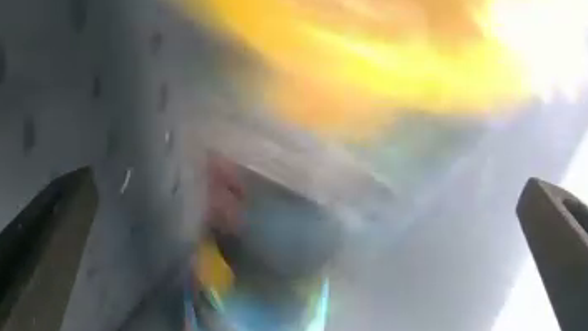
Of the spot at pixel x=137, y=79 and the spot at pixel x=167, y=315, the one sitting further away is the spot at pixel x=167, y=315.
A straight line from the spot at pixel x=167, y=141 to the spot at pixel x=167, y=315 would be 9 cm long.
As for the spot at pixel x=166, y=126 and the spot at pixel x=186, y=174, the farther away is the spot at pixel x=186, y=174.
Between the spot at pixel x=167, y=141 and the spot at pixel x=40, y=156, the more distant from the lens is the spot at pixel x=167, y=141.
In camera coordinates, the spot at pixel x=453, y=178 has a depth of 32 cm.
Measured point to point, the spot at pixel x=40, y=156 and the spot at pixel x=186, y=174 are 8 cm apart.
